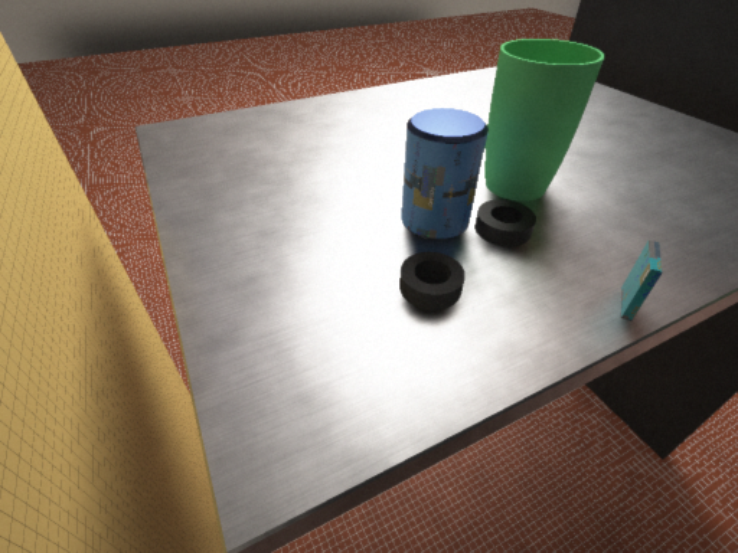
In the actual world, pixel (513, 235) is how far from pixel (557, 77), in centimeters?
Around 15 cm.
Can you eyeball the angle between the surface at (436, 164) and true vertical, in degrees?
Around 0°.
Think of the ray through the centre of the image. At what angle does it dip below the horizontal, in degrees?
Around 42°.
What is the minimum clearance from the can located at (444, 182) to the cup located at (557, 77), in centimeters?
Around 5 cm.
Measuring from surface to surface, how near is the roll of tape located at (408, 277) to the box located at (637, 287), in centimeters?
Around 13 cm.
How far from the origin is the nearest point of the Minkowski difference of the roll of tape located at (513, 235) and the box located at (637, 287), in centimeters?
Around 9 cm.
